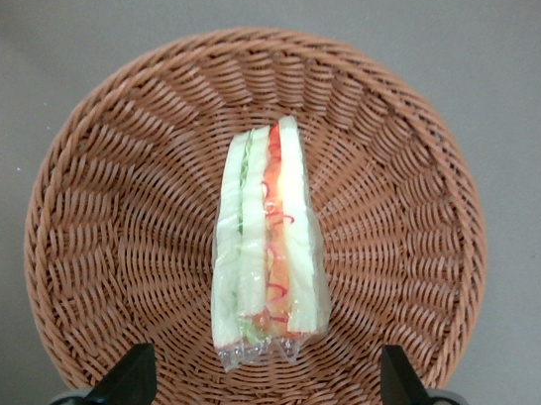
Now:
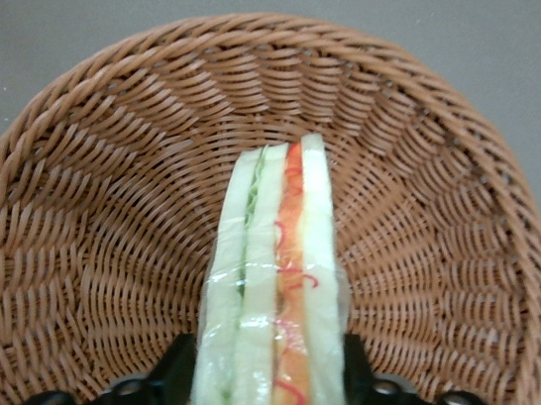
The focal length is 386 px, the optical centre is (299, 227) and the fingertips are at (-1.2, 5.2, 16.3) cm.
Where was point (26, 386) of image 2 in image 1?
[86, 330]
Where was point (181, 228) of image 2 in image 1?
[192, 200]
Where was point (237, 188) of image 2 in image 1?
[232, 162]
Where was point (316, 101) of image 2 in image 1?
[288, 91]
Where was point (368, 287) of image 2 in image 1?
[343, 234]
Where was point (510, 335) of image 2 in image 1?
[454, 258]
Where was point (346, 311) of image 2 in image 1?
[316, 239]
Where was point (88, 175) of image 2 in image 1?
[117, 164]
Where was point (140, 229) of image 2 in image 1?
[160, 204]
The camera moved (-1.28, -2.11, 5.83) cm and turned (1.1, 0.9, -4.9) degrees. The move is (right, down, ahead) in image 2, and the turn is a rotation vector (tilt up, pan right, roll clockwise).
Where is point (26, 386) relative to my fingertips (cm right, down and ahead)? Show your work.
In image 1: (86, 330)
Lens distortion: small
Corrected for the turn = (86, 330) rotated by (-1.1, -0.9, 4.9) degrees = (68, 320)
Disparity in y = 320 - 386 = -66 px
Pixels from centre = 320 - 227 = 93 px
Depth = (focal length · move down - pixels from centre · move ahead) / disparity = (386 · (-2.11) - 93 · 5.83) / (-66) = (-814.46 - 542.19) / (-66) = -1356.65 / (-66) = 20.6 cm
Right of the camera ≈ -14.8 cm
Down from the camera ≈ 8.6 cm
Offset = (right, down, depth) - fingertips = (-14.8, 8.6, 20.6) - (-1.2, 5.2, 16.3) = (-13.6, 3.4, 4.3) cm
If I closed now, would that point be between the fingertips? no
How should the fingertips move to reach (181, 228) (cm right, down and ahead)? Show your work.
In image 1: (192, 200)
Lens distortion: small
Corrected for the turn = (192, 200) rotated by (-1.1, -0.9, 4.9) degrees = (188, 198)
Disparity in y = 198 - 228 = -30 px
Pixels from centre = 198 - 227 = -29 px
Depth = (focal length · move down - pixels from centre · move ahead) / disparity = (386 · (-2.11) - (-29) · 5.83) / (-30) = (-814.46 - (-169.07)) / (-30) = -645.39 / (-30) = 21.5 cm
Right of the camera = (x - centre x) · depth / focal length = (181 - 299) · 21.5 / 386 = -6.6 cm
Down from the camera = (y - centre y) · depth / focal length = (228 - 227) · 21.5 / 386 = 0.1 cm
Offset = (right, down, depth) - fingertips = (-6.6, 0.1, 21.5) - (-1.2, 5.2, 16.3) = (-5.4, -5.1, 5.2) cm
If I closed now, would that point be between the fingertips? no
